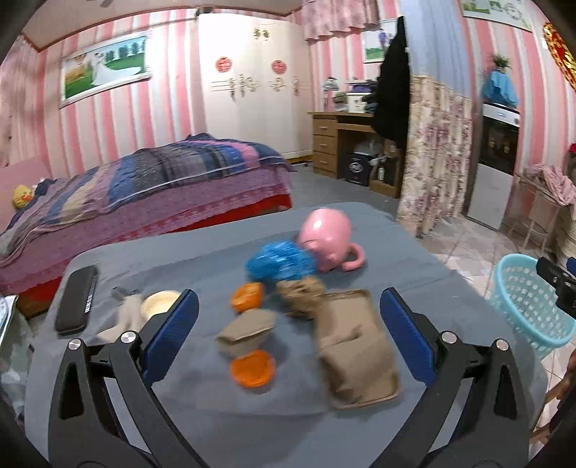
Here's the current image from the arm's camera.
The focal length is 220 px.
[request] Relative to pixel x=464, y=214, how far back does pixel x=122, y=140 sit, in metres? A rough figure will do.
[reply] 0.6 m
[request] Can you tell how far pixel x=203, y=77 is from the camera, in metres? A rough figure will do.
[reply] 1.9 m
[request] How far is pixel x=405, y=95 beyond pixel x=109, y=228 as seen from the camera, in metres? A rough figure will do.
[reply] 0.4 m
